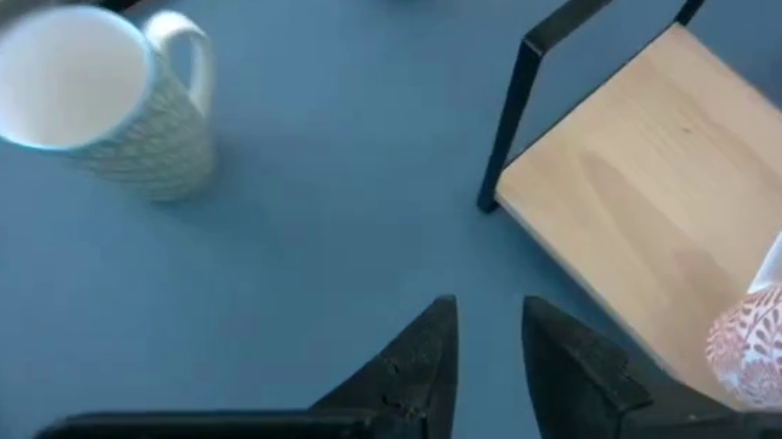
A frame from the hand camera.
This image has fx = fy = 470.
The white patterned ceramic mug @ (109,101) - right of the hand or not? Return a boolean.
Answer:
false
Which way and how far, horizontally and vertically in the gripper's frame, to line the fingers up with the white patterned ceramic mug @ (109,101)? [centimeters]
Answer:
Move 22.8cm to the left and 3.5cm up.
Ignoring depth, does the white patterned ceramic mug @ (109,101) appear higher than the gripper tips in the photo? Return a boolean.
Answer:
True.
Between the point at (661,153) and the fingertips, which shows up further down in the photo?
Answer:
The fingertips are further down in the photo.
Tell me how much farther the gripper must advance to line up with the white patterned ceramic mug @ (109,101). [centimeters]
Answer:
About 20.9cm, forward only.
